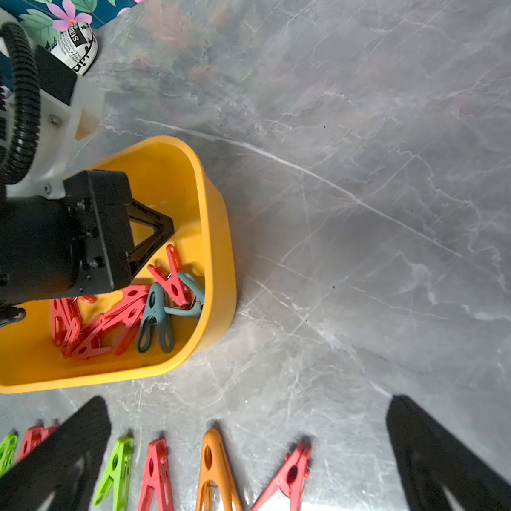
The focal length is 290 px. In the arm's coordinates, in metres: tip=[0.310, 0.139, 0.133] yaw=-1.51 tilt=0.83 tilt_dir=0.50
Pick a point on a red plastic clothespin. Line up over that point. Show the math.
Red plastic clothespin: at (156, 483)
Where the gripper would land: (314, 371)
Gap right in the picture ≈ -0.124 m
Gap up in the picture ≈ -0.082 m
Picture right, in the arm's axes = (cos(yaw), sin(yaw)) = (cos(-1.51), sin(-1.51)) = (0.061, -0.998)
Picture up, in the arm's axes = (-sin(yaw), cos(yaw)) = (0.998, 0.061)
Move = gap right * picture right + gap up * picture up = -0.124 * (0.061, -0.998) + (-0.082) * (0.998, 0.061) = (-0.089, 0.119) m
Target = tip + move = (0.310, 0.139) + (-0.089, 0.119) = (0.221, 0.258) m
Length of the move = sqrt((-0.089)^2 + 0.119^2) = 0.149 m
Lined up already (within 0.02 m)? 0.149 >= 0.02, so no
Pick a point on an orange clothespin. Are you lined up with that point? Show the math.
Orange clothespin: at (216, 472)
Where the gripper would land: (314, 371)
Gap right in the picture ≈ -0.070 m
Gap up in the picture ≈ -0.065 m
Picture right, in the arm's axes = (cos(yaw), sin(yaw)) = (cos(-1.51), sin(-1.51)) = (0.061, -0.998)
Picture up, in the arm's axes = (-sin(yaw), cos(yaw)) = (0.998, 0.061)
Move = gap right * picture right + gap up * picture up = -0.070 * (0.061, -0.998) + (-0.065) * (0.998, 0.061) = (-0.069, 0.066) m
Target = tip + move = (0.310, 0.139) + (-0.069, 0.066) = (0.241, 0.205) m
Length of the move = sqrt((-0.069)^2 + 0.066^2) = 0.095 m
Lined up (within 0.02 m)? 0.095 >= 0.02, so no
